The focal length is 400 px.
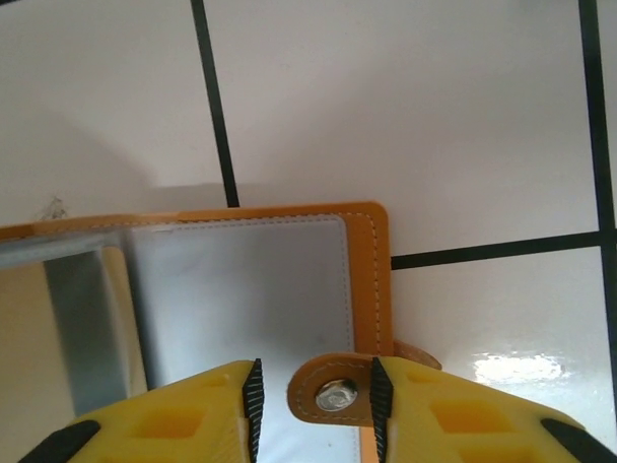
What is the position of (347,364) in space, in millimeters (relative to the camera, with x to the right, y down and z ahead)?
(10, 33, 99)

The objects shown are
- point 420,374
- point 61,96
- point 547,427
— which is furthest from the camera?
point 61,96

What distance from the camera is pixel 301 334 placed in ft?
0.37

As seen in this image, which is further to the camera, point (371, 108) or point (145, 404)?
point (371, 108)

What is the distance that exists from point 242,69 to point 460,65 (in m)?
0.06

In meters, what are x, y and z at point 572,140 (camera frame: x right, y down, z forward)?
(0.068, -0.023, 0.102)

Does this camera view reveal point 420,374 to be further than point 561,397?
No

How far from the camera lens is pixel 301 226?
0.11 m

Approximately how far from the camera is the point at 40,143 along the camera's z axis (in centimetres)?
13.1

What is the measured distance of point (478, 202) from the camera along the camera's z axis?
10.8 centimetres

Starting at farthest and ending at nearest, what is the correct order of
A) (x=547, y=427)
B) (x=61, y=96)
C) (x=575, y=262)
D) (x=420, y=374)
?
(x=61, y=96)
(x=575, y=262)
(x=420, y=374)
(x=547, y=427)

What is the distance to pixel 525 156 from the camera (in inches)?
4.12

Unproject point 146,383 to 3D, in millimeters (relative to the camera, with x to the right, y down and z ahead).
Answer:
(-48, 45, 119)

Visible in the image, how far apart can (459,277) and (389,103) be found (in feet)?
0.17

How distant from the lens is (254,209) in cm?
11.2

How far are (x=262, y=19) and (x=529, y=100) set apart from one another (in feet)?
0.25

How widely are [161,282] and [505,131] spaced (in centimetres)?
10.2

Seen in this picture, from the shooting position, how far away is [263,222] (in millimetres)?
109

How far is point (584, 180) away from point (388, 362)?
70 mm

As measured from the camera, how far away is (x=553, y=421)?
2.45 inches

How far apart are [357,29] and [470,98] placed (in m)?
0.04

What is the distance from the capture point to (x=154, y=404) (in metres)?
0.07

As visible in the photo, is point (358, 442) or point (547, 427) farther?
point (358, 442)
